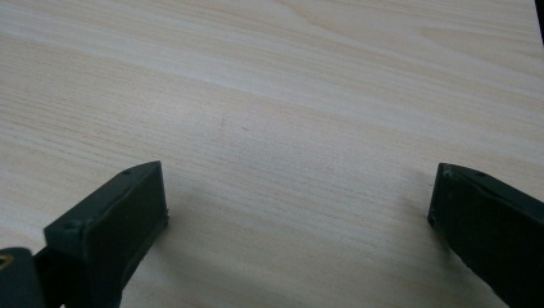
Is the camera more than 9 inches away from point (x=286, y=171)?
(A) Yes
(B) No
(B)
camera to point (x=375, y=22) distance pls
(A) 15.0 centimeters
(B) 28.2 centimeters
(A)
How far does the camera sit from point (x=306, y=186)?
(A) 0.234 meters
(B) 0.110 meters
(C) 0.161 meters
(B)
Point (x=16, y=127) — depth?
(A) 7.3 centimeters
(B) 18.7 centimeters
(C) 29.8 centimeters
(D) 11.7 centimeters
(D)
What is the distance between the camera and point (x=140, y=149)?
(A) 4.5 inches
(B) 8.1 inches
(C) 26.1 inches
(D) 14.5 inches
(A)
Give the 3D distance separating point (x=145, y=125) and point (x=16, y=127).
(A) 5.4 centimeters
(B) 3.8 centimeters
(A)
